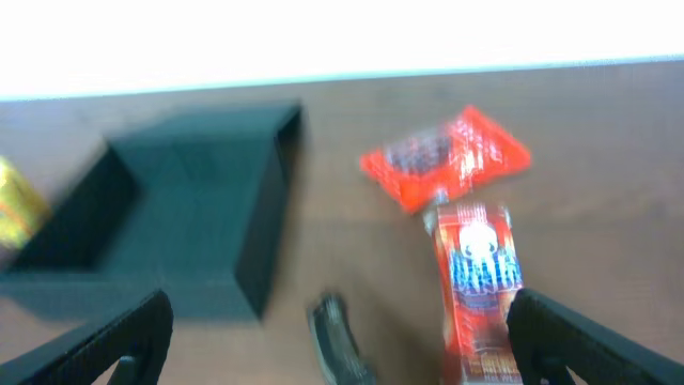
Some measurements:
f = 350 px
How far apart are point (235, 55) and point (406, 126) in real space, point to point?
14.0 inches
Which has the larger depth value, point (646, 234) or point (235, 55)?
Point (235, 55)
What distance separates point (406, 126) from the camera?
19.2 inches
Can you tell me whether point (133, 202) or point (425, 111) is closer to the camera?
Point (133, 202)
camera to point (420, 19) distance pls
22.4 inches
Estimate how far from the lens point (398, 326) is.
11.3 inches
